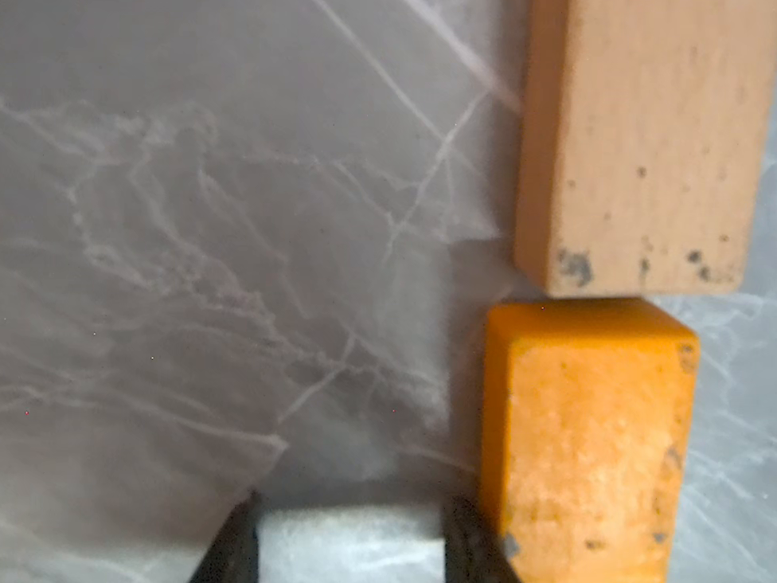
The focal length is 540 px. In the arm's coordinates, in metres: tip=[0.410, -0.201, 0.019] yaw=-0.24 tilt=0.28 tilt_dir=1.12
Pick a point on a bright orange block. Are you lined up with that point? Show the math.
Bright orange block: at (589, 365)
Where the gripper would land: (357, 521)
Gap right in the image ≈ 0.033 m
Gap up in the image ≈ 0.035 m
Image right, in the arm's axes = (cos(yaw), sin(yaw)) = (cos(-0.24), sin(-0.24)) = (0.971, -0.238)
Image up, in the arm's axes = (-sin(yaw), cos(yaw)) = (0.238, 0.971)
Move = gap right × image right + gap up × image up = 0.033 × (0.971, -0.238) + 0.035 × (0.238, 0.971) = (0.040, 0.026) m
Goal = tip + move = (0.410, -0.201) + (0.040, 0.026) = (0.450, -0.175) m
Length of the move = √(0.040² + 0.026²) = 0.048 m
Lined up (within 0.02 m)? 0.048 ≥ 0.02, so no
